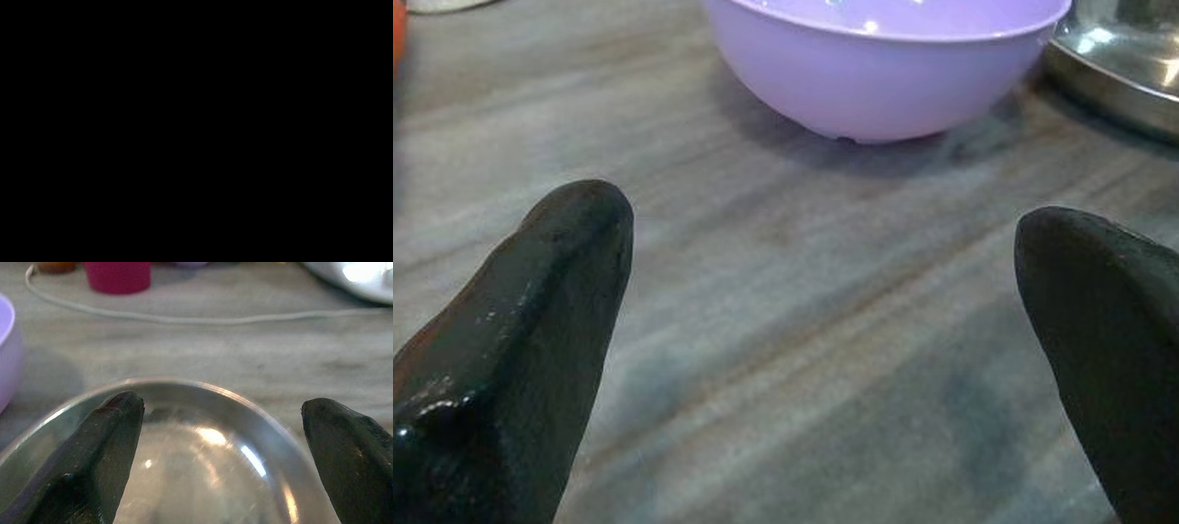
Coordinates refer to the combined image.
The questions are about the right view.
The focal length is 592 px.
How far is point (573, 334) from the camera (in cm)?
7.4
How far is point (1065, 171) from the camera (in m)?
0.228
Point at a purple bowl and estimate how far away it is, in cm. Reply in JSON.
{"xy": [883, 19], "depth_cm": 27.9}
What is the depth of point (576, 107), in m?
0.248
